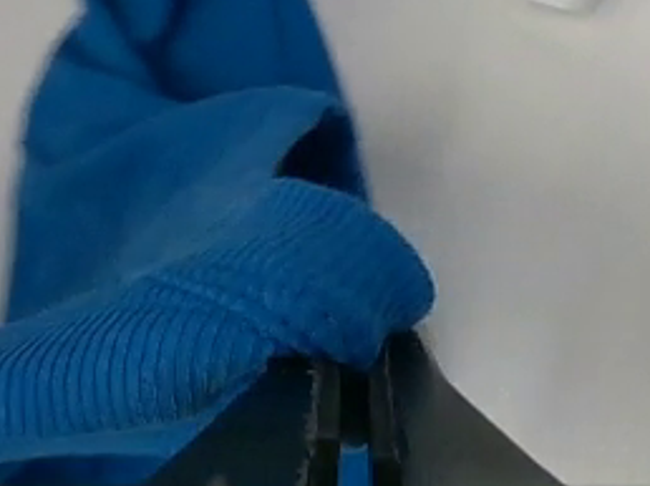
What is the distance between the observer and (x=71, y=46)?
0.46 meters

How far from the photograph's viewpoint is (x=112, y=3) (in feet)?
1.50

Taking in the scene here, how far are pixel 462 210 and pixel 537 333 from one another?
0.06 m

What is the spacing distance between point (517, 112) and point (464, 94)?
0.94 inches

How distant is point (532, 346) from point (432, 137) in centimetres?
9.4

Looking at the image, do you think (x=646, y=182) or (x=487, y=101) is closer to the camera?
(x=646, y=182)

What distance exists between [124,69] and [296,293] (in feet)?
1.14

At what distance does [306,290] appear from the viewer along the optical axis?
12.1 cm

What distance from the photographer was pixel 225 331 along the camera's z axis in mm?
122

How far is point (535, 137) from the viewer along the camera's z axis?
38.6cm

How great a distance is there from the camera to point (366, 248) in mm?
130

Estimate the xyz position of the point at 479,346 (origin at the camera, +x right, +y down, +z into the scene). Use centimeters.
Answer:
(6.0, 3.9, 38.0)

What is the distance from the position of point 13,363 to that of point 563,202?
0.28 meters

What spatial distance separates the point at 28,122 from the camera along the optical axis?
463mm

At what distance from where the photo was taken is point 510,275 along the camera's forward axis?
1.247ft

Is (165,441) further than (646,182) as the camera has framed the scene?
No

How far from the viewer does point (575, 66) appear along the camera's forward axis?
1.263 ft

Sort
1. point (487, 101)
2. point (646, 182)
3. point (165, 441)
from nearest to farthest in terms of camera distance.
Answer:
point (165, 441) < point (646, 182) < point (487, 101)

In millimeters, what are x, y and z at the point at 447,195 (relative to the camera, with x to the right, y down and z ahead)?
(49, -19, 396)

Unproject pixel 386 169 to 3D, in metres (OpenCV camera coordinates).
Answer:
(0.026, -0.030, 0.408)

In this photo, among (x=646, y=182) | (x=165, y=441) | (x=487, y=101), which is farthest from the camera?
(x=487, y=101)
